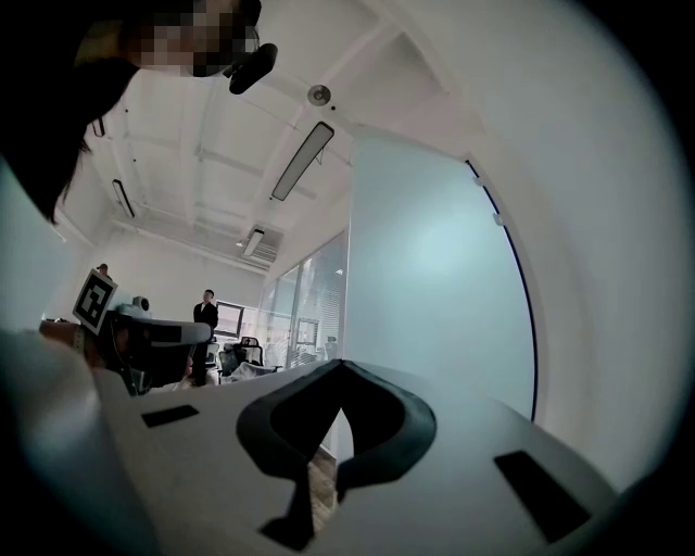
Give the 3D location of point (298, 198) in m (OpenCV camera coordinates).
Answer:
(-0.978, -1.603, 3.054)

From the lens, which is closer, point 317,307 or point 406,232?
point 406,232

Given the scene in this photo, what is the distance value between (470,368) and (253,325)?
5.295m

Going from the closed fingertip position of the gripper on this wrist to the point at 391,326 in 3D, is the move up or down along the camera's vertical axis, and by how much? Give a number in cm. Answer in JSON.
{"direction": "down", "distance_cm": 6.6}

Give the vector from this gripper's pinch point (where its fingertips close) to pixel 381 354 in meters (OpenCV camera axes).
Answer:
(0.088, 0.125, 0.250)

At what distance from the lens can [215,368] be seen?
2713mm

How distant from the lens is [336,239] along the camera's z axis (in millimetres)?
2052

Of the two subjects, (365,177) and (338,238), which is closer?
(365,177)

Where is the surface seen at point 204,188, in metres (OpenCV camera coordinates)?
(-2.919, -1.839, 2.500)

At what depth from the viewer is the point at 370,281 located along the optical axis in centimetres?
41.4

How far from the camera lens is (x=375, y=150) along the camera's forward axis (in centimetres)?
67.0

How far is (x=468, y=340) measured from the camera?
0.418m

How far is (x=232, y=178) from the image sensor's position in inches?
96.34

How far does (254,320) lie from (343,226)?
13.732 feet

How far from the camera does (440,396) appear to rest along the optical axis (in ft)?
1.123

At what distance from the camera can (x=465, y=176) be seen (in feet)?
2.761

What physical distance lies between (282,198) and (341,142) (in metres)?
1.210

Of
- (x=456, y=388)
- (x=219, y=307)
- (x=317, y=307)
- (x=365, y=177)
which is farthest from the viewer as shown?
(x=219, y=307)

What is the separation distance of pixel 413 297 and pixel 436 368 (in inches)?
7.98

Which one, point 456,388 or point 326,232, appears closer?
point 456,388

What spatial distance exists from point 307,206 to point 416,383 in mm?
3575

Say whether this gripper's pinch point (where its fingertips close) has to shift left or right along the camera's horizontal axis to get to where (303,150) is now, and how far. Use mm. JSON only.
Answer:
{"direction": "left", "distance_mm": 431}

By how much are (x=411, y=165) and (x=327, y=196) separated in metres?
2.274

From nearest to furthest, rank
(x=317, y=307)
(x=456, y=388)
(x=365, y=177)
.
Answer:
(x=456, y=388) → (x=365, y=177) → (x=317, y=307)

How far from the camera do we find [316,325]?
6.297ft

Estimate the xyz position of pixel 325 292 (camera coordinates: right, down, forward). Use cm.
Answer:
(-25.5, 17.9, 193.6)

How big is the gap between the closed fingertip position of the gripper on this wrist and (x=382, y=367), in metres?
0.298
